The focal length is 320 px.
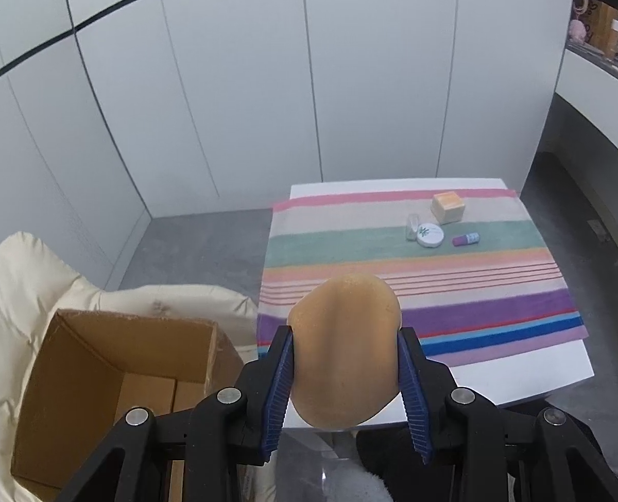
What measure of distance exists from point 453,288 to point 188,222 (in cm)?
124.9

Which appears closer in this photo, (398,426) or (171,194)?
(398,426)

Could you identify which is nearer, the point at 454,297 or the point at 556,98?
the point at 454,297

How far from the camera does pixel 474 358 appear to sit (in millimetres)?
426

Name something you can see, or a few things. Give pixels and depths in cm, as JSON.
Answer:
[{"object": "orange-topped cube", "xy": [448, 208], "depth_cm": 58.7}, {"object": "small white table", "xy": [526, 377], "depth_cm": 38.4}, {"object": "purple tube", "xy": [467, 239], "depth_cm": 57.7}, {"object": "striped cloth", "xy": [417, 283], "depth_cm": 53.3}, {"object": "open cardboard box", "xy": [108, 392], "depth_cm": 45.5}, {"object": "white round tin", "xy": [430, 235], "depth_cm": 58.3}]

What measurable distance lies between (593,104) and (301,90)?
98.7cm

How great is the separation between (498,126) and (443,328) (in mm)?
935

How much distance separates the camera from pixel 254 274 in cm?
117.5

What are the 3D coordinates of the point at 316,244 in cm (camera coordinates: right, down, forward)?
(1.6, -1.3, 62.4)

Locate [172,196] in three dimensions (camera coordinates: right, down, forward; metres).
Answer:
(-0.650, -0.257, 1.389)

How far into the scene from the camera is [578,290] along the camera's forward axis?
0.91 meters

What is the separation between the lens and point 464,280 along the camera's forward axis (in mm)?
521

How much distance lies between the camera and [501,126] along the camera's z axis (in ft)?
3.20

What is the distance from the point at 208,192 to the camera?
4.464ft

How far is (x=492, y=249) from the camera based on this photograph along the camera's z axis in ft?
1.83

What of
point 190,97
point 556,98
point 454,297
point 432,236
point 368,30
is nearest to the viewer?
point 454,297

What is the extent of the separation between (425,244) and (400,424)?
338 mm

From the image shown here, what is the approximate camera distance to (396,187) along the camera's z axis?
711 mm
